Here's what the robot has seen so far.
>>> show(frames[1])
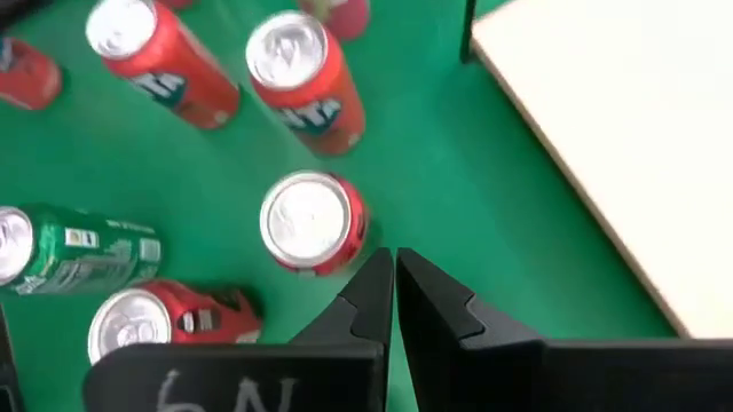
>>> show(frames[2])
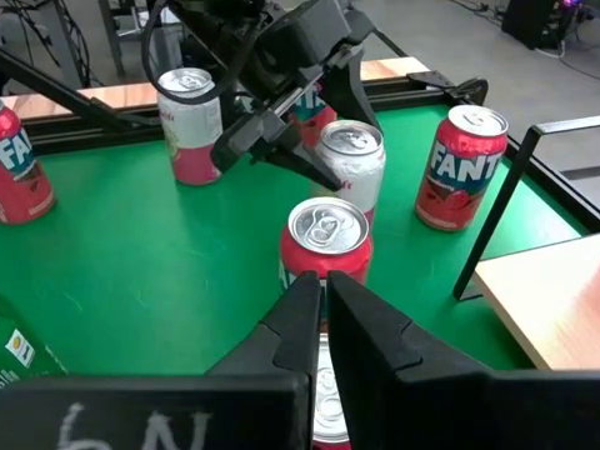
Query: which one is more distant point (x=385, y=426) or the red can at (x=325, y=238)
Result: the red can at (x=325, y=238)
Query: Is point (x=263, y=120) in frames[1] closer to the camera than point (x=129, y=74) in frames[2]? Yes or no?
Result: yes
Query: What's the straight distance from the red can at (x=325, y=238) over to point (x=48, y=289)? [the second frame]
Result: about 277 mm
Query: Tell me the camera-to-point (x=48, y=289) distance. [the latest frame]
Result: about 371 mm
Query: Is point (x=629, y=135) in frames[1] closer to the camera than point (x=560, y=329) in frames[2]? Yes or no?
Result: yes
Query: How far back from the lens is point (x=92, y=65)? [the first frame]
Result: about 420 mm
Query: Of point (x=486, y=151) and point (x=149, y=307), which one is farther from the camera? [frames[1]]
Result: point (x=486, y=151)
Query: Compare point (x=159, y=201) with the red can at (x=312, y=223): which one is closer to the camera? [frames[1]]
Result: the red can at (x=312, y=223)
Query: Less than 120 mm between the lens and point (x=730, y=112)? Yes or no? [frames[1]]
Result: no
